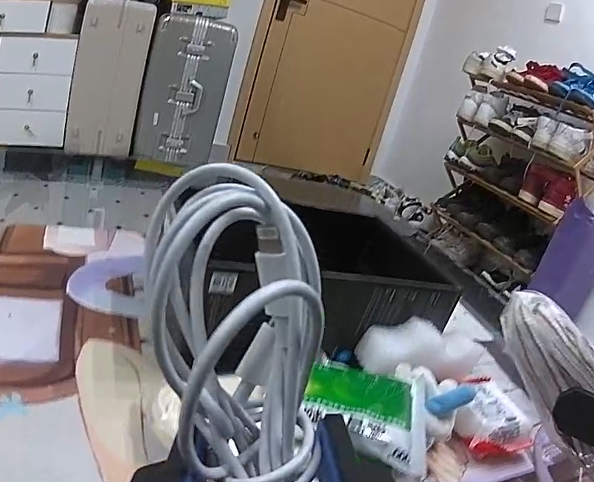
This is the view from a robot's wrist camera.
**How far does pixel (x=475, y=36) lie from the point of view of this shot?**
2.111 meters

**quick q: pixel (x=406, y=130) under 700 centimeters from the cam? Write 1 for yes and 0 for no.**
1

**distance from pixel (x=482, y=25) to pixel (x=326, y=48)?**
0.875 meters

